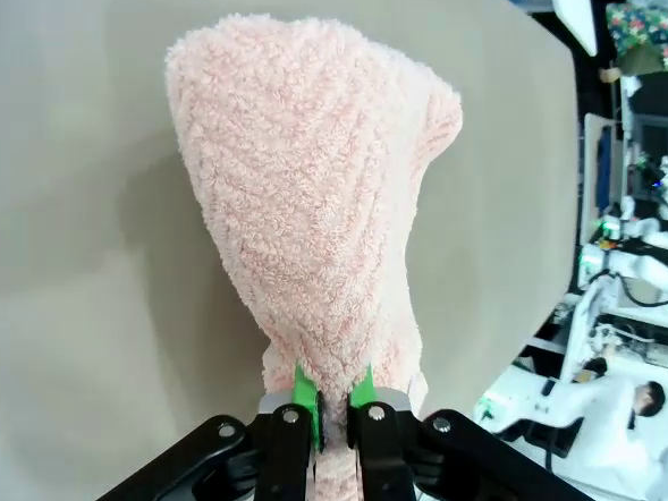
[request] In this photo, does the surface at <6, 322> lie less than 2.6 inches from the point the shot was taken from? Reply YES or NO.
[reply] NO
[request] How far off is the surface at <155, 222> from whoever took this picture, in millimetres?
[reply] 196 millimetres
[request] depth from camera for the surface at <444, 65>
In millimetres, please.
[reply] 367 millimetres
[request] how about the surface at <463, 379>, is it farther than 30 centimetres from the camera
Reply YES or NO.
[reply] YES
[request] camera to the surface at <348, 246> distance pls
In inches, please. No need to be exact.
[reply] 4 inches
